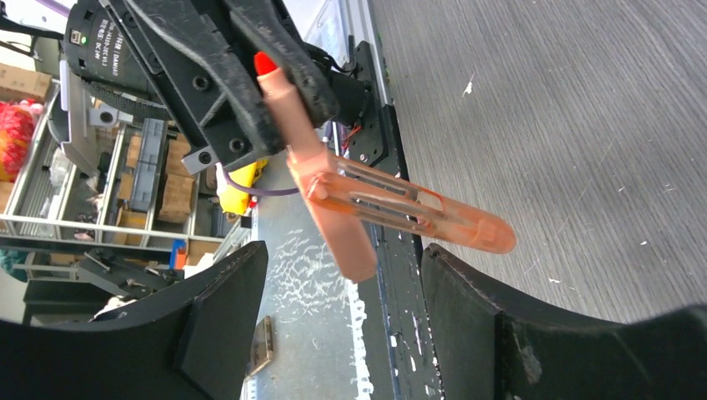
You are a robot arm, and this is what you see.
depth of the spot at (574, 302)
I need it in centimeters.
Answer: 23.1 centimeters
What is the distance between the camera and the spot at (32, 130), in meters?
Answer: 3.362 meters
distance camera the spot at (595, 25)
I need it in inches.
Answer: 9.8 inches
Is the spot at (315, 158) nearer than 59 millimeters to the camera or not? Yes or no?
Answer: no
